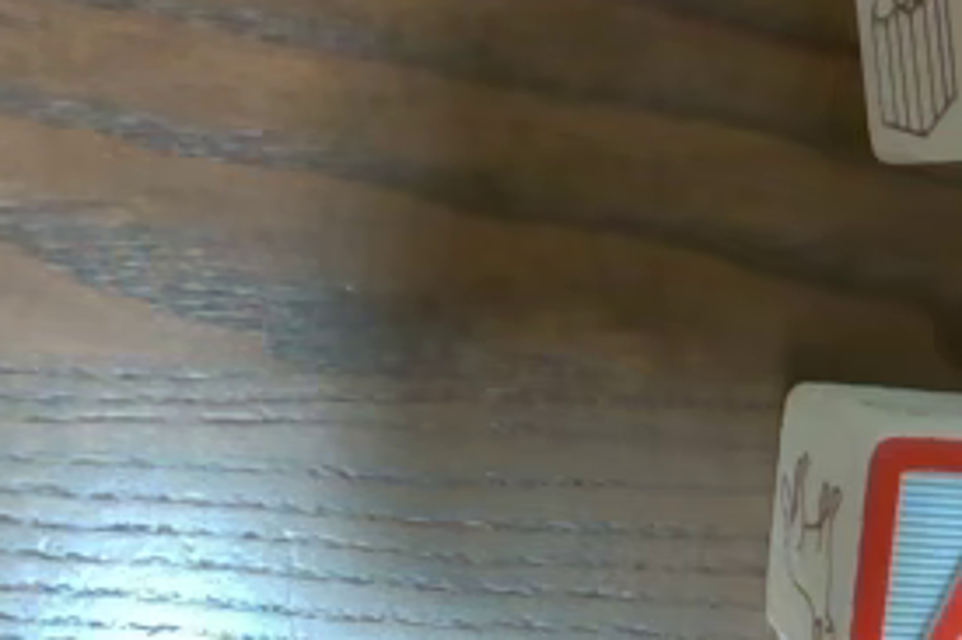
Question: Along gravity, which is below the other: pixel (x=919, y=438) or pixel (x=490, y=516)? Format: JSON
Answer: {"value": "pixel (x=490, y=516)"}

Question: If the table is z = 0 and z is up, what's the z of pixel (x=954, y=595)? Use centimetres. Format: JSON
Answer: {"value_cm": 3.0}

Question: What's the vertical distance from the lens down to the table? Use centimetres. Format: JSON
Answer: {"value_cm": 13.4}

